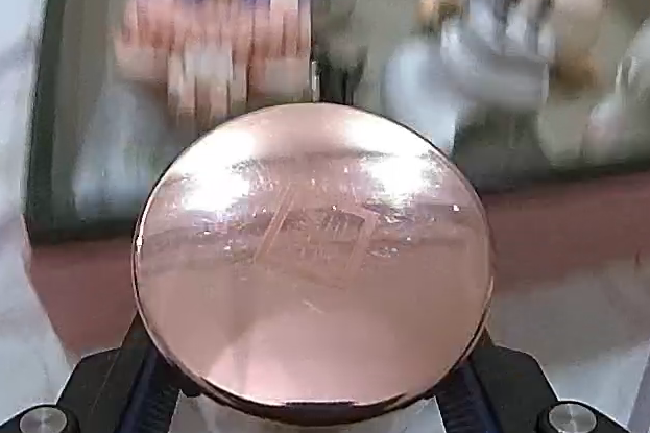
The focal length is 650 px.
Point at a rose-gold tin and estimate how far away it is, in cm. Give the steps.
Location: (313, 256)
Endpoints: (131, 264), (490, 264)
Size in the image = 490 - 131 = 359 px
True size ≈ 5.1 cm
Distance from the camera = focal length * true size / size in the image = 650 * 5.1 / 359 = 9.2 cm
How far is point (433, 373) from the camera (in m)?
0.080
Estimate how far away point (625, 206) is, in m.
0.167
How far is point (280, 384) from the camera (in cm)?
7.7
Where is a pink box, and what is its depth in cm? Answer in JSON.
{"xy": [629, 219], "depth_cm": 17.4}
